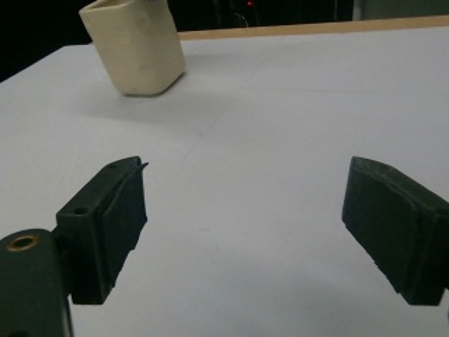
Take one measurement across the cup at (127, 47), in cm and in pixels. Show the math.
True span ≈ 9.5 cm
Endpoints: (99, 57), (175, 31)
Apparent span = √((175 − 99)² + (57 − 31)²) = 80 px
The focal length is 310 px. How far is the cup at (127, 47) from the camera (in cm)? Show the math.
Distance = focal length × true span ÷ apparent span = 310 × 9.5 ÷ 80 = 36.8 cm
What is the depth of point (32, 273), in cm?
5.6
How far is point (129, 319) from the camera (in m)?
0.172
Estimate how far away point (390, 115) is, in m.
0.253
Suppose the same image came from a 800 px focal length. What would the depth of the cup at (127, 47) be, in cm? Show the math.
Distance = focal length × true span ÷ apparent span = 800 × 9.5 ÷ 80 = 95.0 cm
